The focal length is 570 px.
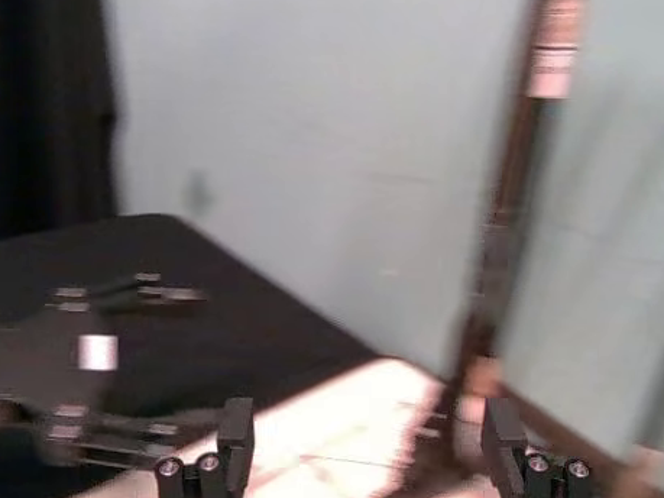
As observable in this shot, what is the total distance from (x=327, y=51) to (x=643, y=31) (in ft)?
1.088

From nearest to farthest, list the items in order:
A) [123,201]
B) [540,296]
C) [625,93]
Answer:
1. [625,93]
2. [540,296]
3. [123,201]

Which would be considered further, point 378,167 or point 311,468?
point 378,167

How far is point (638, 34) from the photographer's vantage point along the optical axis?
0.328 meters

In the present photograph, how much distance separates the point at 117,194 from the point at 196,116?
0.598ft

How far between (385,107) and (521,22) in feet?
0.538

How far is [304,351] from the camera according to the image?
19.23 inches

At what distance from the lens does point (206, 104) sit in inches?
33.20

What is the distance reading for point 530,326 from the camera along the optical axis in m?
0.441

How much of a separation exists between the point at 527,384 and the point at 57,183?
0.711 metres

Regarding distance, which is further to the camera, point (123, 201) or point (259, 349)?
point (123, 201)

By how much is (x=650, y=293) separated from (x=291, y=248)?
1.520ft

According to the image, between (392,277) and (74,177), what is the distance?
1.789 feet

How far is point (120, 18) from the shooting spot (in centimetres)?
84.9

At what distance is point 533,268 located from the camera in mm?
428

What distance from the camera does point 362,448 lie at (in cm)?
39.1

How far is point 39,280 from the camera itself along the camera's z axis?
1.863 feet

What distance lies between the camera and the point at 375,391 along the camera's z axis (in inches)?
17.35

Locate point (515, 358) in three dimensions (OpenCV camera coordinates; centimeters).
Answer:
(14.9, 8.9, 46.1)

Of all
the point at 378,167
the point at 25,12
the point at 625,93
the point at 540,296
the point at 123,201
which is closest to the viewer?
the point at 625,93

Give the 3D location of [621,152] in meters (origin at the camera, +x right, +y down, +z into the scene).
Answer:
(0.181, -0.060, 0.351)

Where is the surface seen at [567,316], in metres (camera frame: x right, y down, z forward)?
(0.171, 0.049, 0.411)

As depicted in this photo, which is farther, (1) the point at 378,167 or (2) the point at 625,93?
(1) the point at 378,167
